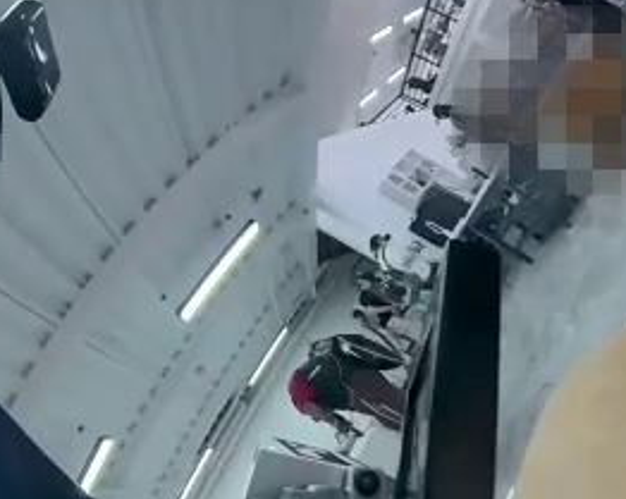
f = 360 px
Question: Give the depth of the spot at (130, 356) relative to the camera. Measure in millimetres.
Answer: 3245mm

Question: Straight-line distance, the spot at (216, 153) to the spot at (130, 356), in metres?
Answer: 1.881m

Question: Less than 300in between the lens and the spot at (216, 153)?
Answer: Yes

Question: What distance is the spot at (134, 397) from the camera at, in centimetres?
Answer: 349.1cm

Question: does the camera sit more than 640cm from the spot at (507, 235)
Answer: No

